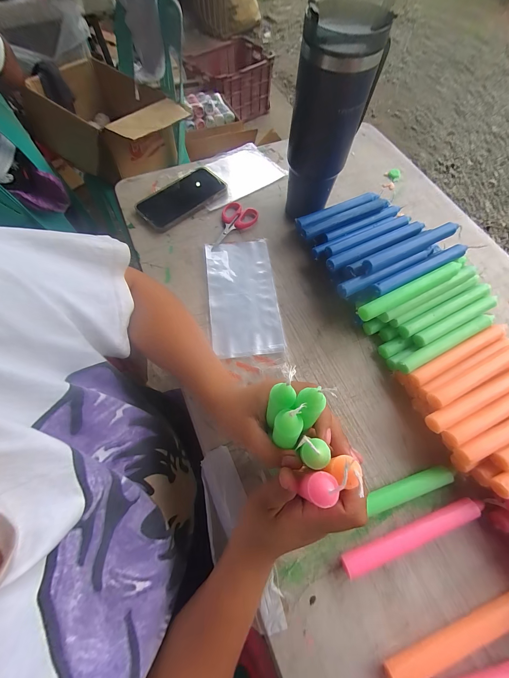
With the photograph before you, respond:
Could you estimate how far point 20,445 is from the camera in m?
0.167

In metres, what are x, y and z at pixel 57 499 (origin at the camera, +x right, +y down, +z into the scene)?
(-0.139, 0.113, 0.182)

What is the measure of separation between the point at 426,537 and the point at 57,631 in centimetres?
32.1

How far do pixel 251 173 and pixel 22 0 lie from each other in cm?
102.1

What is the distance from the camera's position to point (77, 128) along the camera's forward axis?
31.47 inches

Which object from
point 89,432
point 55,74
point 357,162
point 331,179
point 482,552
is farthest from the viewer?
point 55,74

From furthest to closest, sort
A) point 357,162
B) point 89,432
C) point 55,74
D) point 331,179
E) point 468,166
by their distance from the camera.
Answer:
point 468,166
point 55,74
point 357,162
point 331,179
point 89,432

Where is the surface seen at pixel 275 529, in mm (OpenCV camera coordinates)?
(17, 150, 203)

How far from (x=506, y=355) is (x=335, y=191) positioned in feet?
1.275

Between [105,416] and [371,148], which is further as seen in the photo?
[371,148]

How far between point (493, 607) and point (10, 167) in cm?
127.2

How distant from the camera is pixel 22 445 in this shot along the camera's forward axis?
16.8 centimetres

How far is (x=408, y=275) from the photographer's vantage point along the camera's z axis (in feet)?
1.125

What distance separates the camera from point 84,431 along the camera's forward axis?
0.227 m

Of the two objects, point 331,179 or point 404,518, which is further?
point 331,179

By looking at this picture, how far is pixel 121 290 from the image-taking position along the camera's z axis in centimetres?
28.8

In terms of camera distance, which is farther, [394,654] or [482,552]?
[482,552]

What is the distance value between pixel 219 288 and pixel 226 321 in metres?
0.058

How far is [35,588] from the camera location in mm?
160

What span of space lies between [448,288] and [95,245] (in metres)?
0.443

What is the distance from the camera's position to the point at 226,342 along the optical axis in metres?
0.355

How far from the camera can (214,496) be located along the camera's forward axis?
0.968ft

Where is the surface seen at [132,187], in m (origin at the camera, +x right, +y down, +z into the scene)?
(-0.232, -0.287, 0.489)
